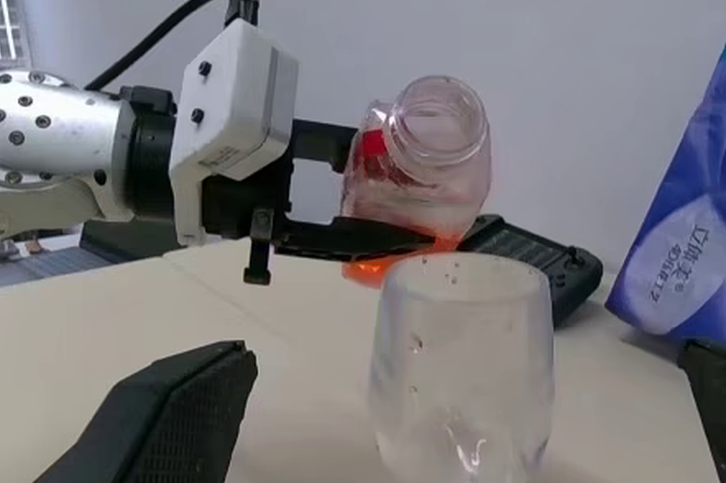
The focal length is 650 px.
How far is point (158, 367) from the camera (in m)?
0.084
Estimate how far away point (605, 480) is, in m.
0.391
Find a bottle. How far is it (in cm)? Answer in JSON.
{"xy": [419, 160], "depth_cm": 25.2}
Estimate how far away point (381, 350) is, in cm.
23.6
